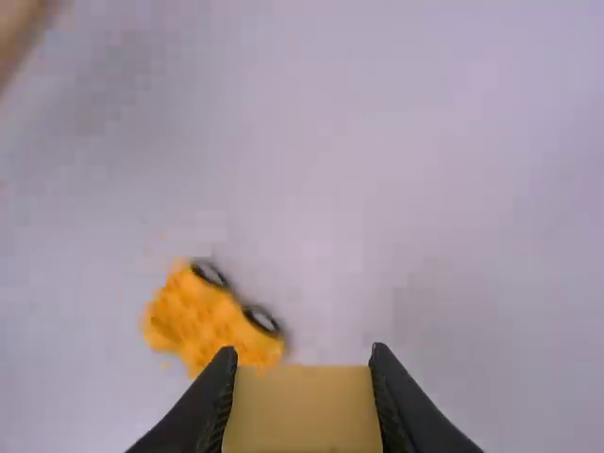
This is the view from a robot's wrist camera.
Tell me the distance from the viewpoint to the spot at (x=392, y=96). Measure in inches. Around 9.6 inches.
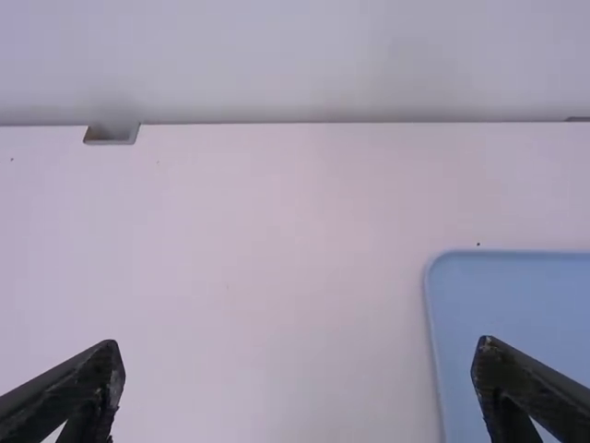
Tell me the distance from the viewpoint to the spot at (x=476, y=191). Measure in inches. Around 15.3 inches.
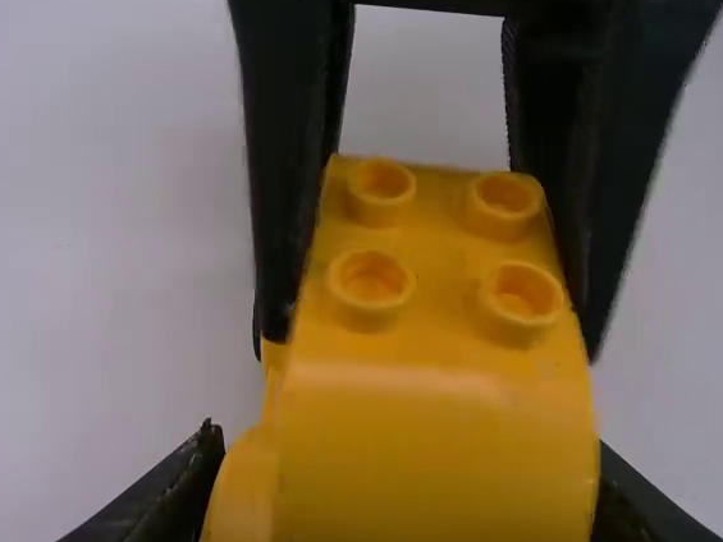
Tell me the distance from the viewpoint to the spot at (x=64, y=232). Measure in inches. Around 5.7 inches.
